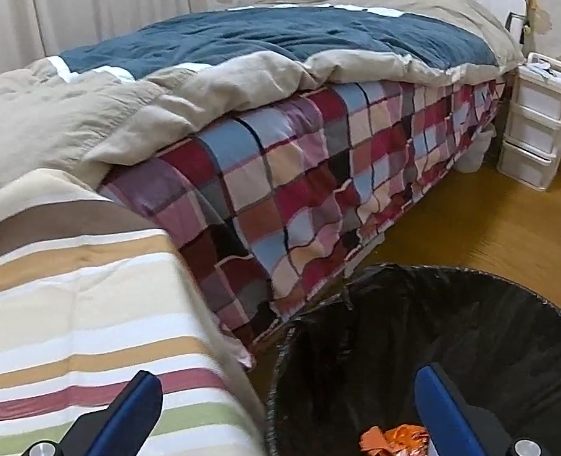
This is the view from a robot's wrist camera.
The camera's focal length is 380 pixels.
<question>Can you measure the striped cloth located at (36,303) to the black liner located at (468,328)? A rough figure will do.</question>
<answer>35cm.</answer>
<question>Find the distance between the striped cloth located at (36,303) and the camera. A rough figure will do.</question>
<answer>20cm.</answer>
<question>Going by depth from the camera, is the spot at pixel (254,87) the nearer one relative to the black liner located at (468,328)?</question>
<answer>No.</answer>
